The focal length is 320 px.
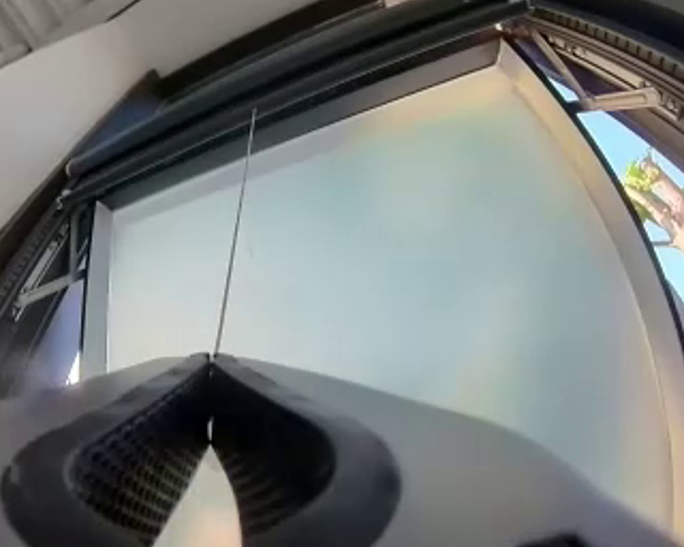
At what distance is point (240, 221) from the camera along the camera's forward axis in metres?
0.487

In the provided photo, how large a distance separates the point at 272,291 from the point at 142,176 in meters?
0.313

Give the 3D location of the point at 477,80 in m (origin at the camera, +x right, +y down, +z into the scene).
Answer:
(0.235, -0.286, 0.475)

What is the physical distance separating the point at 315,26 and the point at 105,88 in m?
0.727

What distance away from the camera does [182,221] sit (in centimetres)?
50.0

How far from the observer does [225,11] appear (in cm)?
81.5

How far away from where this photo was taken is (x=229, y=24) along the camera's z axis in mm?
853

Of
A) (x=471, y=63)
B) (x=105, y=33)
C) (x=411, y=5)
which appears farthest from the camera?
(x=105, y=33)

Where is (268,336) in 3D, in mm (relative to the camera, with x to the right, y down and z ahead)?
(-96, 88, 442)

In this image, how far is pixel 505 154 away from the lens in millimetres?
446

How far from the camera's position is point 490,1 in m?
0.383

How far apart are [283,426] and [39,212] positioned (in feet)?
1.931

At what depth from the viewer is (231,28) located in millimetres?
867

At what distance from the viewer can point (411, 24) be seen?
0.396 metres

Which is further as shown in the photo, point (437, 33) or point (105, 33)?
point (105, 33)

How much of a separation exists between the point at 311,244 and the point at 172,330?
251 mm

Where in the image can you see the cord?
(238,221)

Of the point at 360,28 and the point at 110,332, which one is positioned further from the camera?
the point at 110,332
